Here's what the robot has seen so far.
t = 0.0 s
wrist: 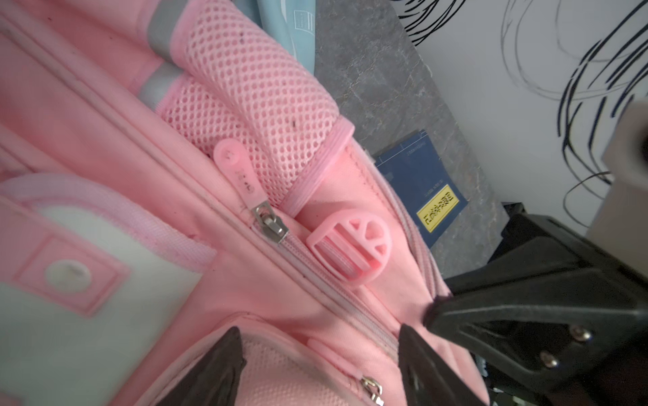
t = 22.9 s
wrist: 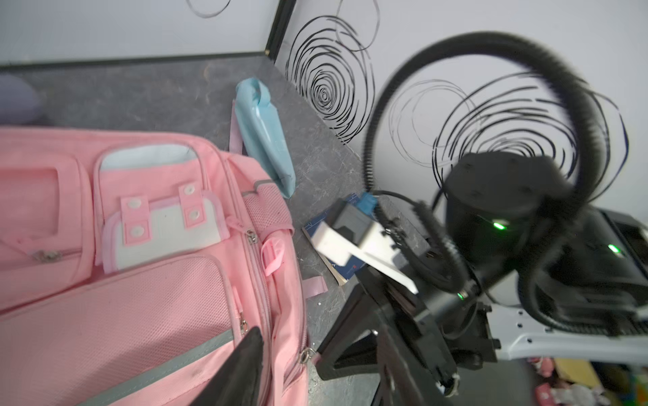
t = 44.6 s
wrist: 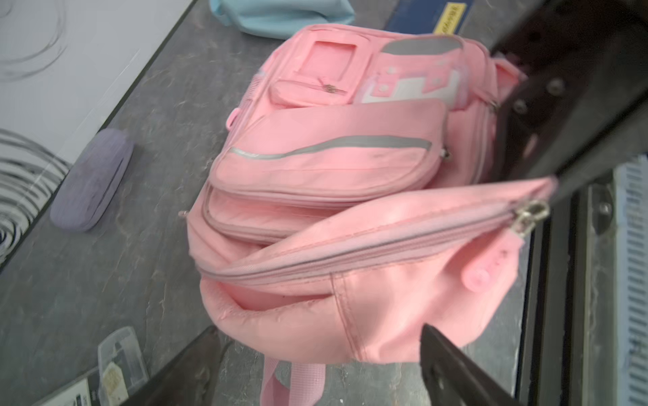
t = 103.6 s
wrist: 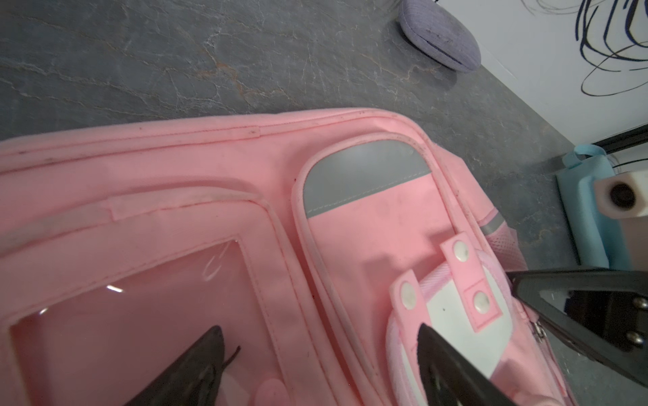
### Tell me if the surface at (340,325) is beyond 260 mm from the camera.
nope

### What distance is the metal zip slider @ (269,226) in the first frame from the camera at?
Estimated at 100 mm.

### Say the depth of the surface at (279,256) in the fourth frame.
Close to 107 mm.

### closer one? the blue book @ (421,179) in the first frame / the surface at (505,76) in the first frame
The blue book @ (421,179) in the first frame is the nearer one.

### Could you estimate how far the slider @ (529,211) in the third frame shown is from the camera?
Its depth is about 102 mm.

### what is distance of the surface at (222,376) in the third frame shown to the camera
Around 277 mm.

